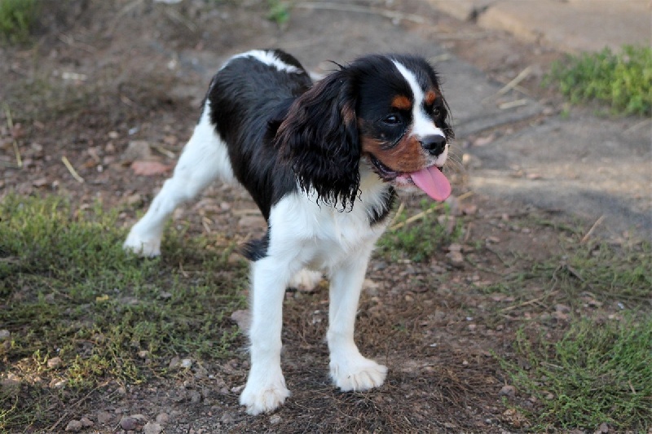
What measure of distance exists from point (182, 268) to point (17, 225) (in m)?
0.99

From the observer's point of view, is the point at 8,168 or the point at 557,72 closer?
the point at 8,168

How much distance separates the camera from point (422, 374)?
11.9 ft

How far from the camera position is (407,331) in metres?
3.96

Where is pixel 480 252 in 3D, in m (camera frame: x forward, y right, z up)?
(4.69, 0.90, -0.21)

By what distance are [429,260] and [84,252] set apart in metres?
1.92

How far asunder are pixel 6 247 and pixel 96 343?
3.21 ft

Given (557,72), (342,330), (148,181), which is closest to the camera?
(342,330)

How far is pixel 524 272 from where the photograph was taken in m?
4.45

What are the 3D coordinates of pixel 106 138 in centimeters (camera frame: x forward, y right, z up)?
(588, -160, 58)

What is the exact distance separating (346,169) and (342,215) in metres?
0.28

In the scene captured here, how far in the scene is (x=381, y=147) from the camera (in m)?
3.01

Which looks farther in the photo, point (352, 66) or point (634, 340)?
point (634, 340)

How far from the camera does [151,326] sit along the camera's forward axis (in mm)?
3826

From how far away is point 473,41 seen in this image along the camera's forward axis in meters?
7.32

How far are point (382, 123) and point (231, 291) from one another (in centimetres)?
161

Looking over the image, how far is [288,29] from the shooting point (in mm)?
7590

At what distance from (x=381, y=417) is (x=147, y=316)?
1313 mm

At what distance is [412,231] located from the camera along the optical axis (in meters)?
4.72

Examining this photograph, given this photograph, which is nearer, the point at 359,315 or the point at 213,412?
the point at 213,412

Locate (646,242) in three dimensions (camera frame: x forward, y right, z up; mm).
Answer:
(4605, 1830, -144)

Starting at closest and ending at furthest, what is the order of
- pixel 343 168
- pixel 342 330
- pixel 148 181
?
pixel 343 168 → pixel 342 330 → pixel 148 181

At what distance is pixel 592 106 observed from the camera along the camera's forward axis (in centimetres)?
616
